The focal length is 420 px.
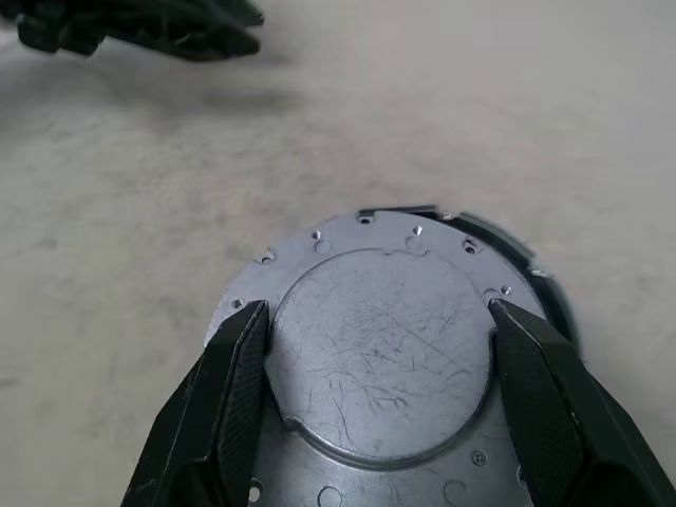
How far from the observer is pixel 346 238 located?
11.6cm

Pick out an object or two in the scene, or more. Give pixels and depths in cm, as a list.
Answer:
- lid (380, 370): 9.3 cm
- motor housing (496, 230): 13.4 cm

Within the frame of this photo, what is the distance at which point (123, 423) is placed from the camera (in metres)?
0.128

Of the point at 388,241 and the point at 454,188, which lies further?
the point at 454,188

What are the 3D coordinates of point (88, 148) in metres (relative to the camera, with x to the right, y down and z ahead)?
(-0.130, -0.057, 0.219)

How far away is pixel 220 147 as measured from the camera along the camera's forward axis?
0.702 ft

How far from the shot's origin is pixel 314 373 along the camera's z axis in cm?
9.4

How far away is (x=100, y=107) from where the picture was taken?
0.794ft

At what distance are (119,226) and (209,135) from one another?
0.227ft

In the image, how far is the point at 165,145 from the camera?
217 mm

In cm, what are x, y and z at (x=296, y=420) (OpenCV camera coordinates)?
(-0.8, 3.5, 8.8)

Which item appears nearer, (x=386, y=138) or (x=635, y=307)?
(x=635, y=307)

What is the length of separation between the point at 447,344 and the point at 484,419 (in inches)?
0.69

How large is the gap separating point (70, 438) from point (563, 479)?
0.435ft

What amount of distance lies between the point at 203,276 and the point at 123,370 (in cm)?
4.4

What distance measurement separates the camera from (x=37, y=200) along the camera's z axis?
19.7 cm

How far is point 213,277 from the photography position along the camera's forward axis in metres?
0.164

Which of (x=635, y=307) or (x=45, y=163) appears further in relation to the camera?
(x=45, y=163)
